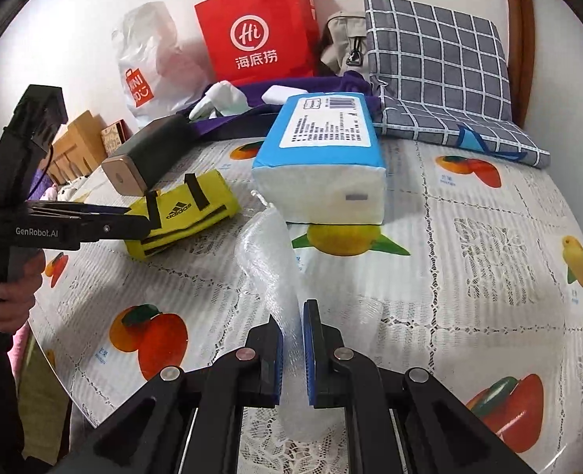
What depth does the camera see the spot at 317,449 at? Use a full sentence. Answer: The spot at 317,449 has a depth from the camera of 86 millimetres.
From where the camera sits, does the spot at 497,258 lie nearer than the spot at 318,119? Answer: yes
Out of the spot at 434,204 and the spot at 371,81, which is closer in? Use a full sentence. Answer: Of the spot at 434,204 and the spot at 371,81, the camera is closer to the spot at 434,204.
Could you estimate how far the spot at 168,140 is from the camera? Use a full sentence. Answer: In camera coordinates, the spot at 168,140 has a depth of 291 millimetres.
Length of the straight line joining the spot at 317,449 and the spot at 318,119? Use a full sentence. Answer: Measured in 3D, the distance from the spot at 317,449 to the spot at 318,119 is 229 millimetres.
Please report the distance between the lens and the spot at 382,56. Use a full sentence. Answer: By my estimate, the spot at 382,56 is 284 millimetres from the camera.
